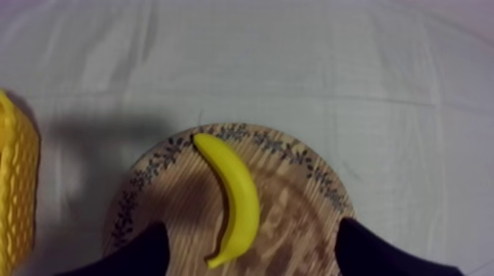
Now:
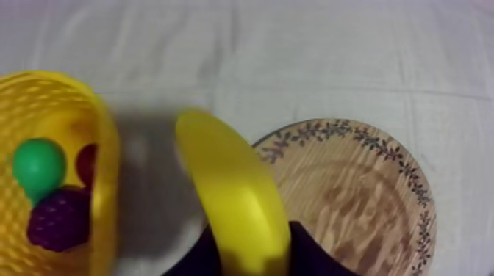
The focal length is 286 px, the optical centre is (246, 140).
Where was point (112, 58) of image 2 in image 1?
[37, 60]
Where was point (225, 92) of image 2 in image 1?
[134, 95]
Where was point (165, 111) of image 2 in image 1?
[77, 113]
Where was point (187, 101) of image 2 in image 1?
[97, 104]
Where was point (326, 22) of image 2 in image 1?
[245, 23]
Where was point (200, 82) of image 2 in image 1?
[111, 85]
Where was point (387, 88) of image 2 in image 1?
[307, 92]
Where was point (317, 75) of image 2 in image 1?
[229, 78]
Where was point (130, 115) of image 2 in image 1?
[47, 116]
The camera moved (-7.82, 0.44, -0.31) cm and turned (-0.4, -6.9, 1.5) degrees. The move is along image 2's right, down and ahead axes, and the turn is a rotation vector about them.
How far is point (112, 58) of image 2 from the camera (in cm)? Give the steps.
In image 1: (37, 60)
Lens distortion: too large to triangulate
Depth ≈ 35.3 cm
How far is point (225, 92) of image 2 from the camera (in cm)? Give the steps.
In image 1: (134, 95)
Lens distortion: too large to triangulate
Depth ≈ 36.8 cm
